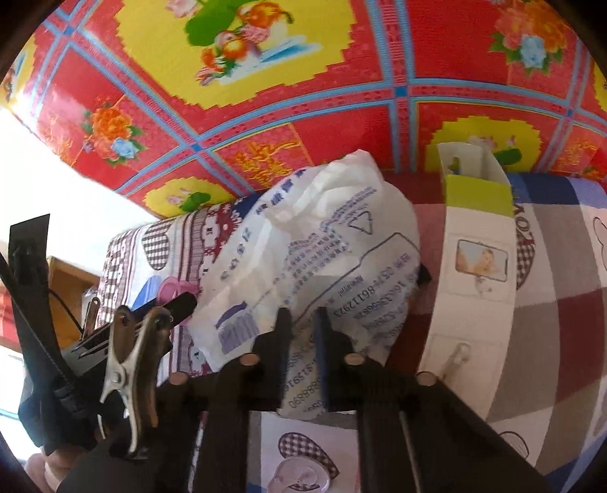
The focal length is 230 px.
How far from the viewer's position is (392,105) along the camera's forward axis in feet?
0.375

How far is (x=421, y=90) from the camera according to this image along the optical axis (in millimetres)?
99

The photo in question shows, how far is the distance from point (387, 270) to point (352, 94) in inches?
4.05

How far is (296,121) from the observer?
0.135 m

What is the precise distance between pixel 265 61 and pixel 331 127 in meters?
0.064

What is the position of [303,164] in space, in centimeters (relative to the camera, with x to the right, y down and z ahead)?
(-0.1, -7.3, 17.6)

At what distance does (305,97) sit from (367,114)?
40mm

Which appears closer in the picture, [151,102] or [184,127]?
[151,102]

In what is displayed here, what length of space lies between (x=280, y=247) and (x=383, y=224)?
0.061m

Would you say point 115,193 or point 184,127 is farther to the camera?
point 115,193

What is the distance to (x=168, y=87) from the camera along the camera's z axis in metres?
0.095

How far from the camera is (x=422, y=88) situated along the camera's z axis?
0.098 meters

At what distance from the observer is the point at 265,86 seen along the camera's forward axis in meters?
0.107

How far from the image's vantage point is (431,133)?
12.9 cm

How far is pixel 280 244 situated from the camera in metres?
0.140

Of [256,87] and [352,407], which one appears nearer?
[352,407]

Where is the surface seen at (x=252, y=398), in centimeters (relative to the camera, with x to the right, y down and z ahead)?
(-1.7, 4.5, 6.2)
